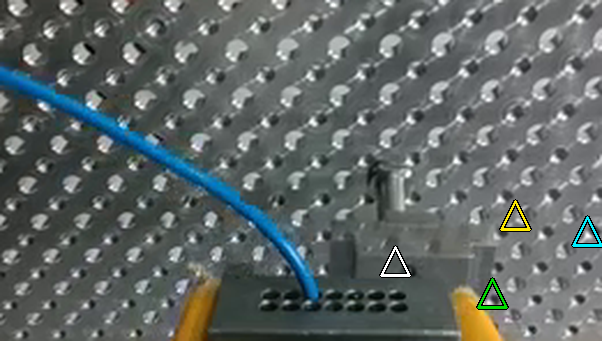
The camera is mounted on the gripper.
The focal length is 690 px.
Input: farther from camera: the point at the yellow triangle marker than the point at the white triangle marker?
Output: Yep
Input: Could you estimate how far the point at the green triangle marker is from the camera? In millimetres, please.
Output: 330 millimeters
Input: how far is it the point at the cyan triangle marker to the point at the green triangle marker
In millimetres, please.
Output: 53 millimeters
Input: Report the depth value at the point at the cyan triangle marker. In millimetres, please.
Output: 311 millimeters
